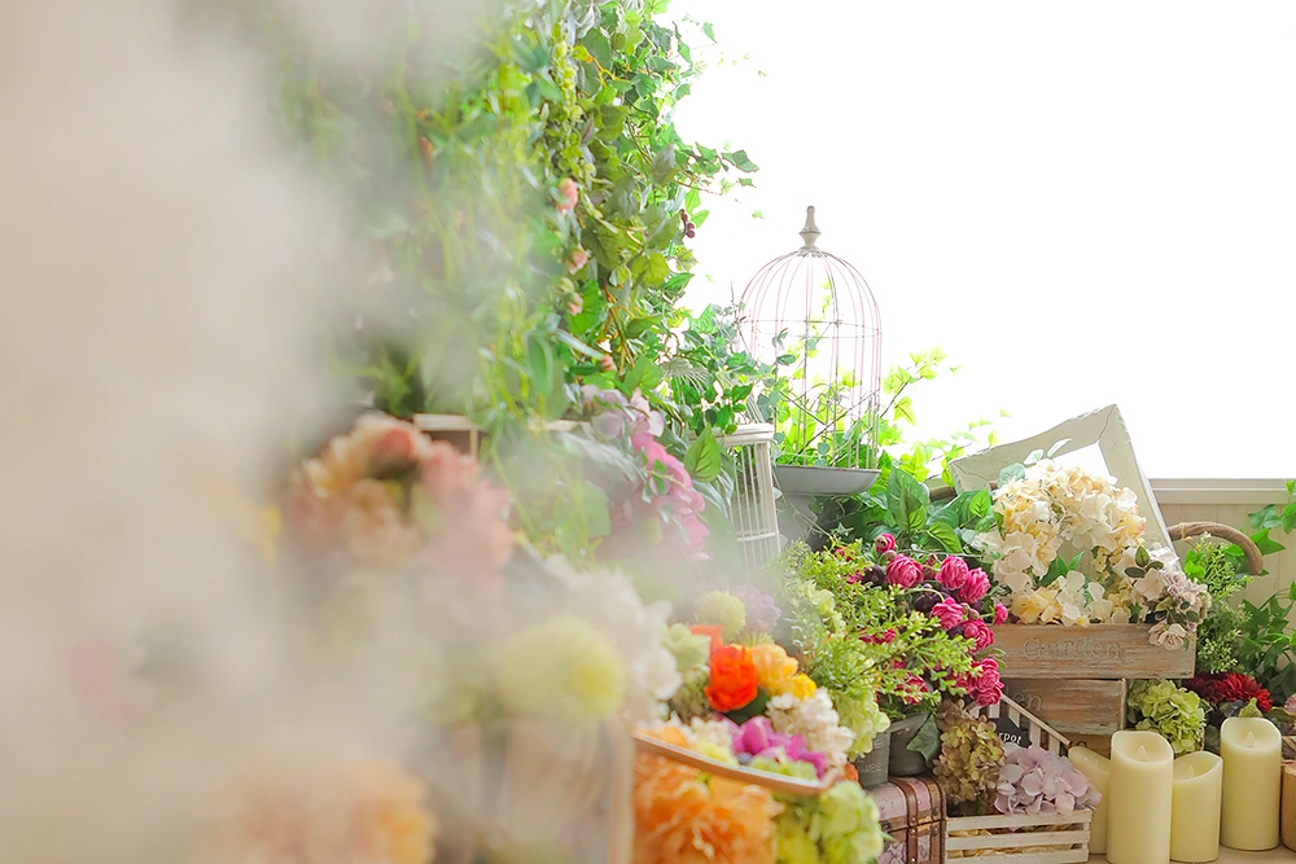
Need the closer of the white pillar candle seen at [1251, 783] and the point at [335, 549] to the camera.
The point at [335, 549] sits closer.

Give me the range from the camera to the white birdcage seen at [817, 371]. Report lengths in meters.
Approximately 2.10 m.

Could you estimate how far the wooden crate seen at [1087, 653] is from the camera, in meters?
I'd say 1.94 m.

